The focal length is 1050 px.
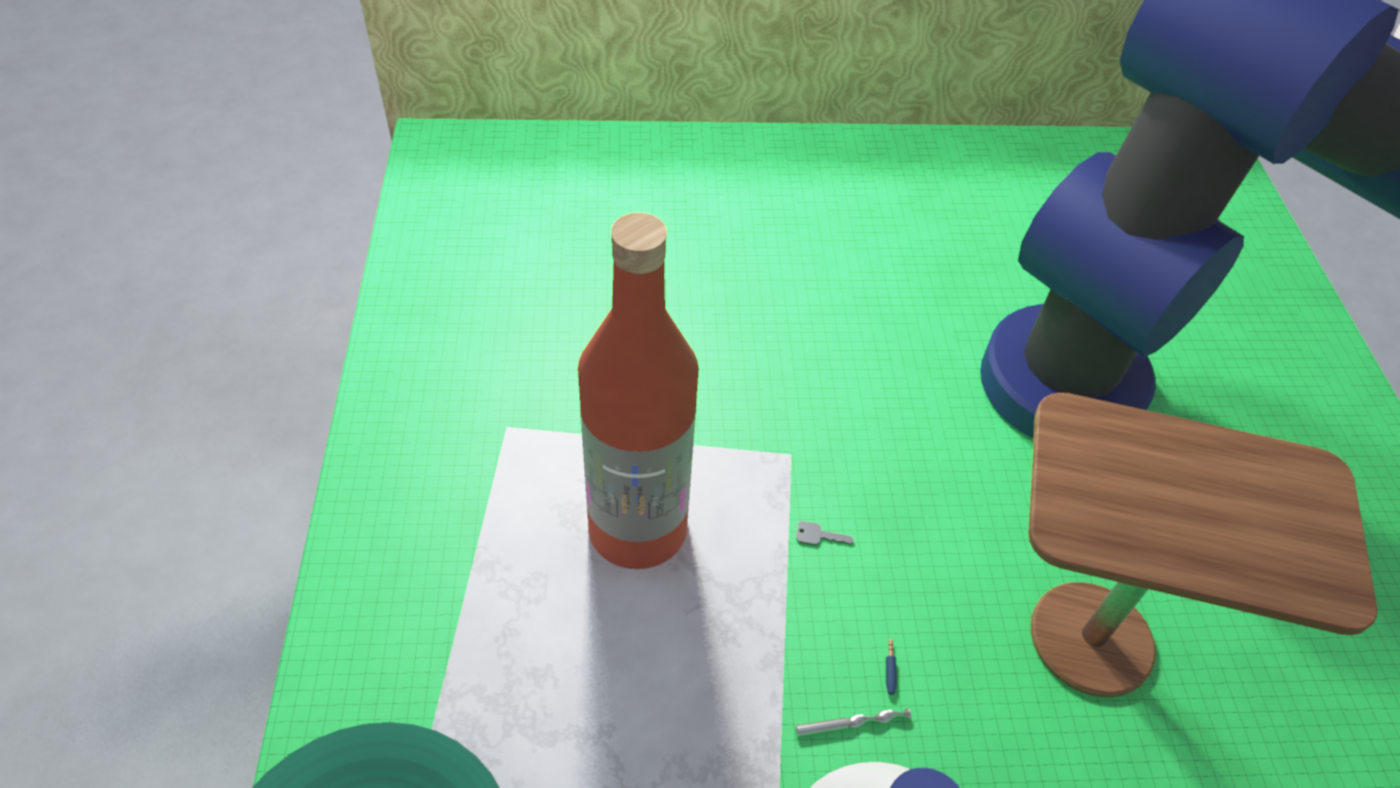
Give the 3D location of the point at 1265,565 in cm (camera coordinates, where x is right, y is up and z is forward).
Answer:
(31.7, -9.6, 58.7)

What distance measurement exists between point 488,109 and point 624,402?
22.68 inches

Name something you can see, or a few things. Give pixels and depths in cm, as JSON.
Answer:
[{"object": "key", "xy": [817, 534], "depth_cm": 79.6}]

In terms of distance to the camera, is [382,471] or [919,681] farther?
[382,471]

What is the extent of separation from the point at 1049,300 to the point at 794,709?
0.38m

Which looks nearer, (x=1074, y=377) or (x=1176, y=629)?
(x=1176, y=629)

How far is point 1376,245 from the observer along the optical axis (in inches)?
90.86

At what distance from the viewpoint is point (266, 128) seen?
2.37m

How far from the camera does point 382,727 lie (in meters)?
0.67

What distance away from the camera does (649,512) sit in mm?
714

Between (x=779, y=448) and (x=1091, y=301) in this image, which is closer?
(x=1091, y=301)

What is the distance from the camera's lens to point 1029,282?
982 millimetres

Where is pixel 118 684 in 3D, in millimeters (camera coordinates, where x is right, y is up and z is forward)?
(-865, -432, 1558)

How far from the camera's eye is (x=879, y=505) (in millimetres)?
819

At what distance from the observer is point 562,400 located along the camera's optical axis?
86.9 cm

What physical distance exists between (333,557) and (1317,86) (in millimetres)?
714

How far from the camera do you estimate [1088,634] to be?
0.74m

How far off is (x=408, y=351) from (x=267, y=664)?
921 millimetres
